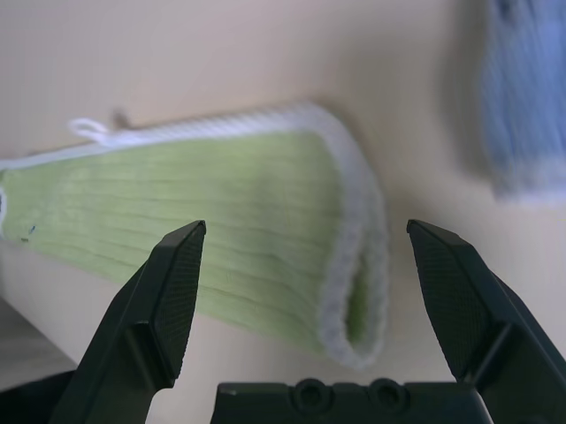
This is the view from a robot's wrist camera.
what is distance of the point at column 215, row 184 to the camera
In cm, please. 22.2 centimetres from the camera.
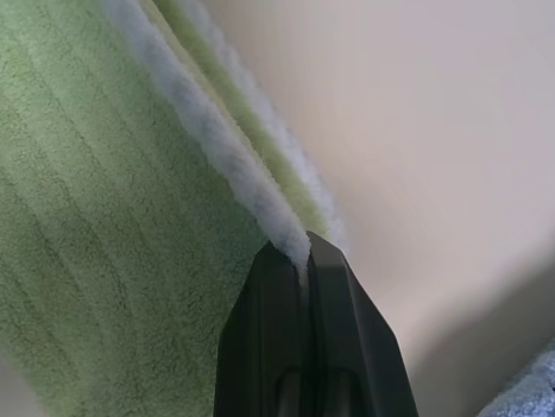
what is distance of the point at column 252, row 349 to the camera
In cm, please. 8.6 centimetres from the camera.
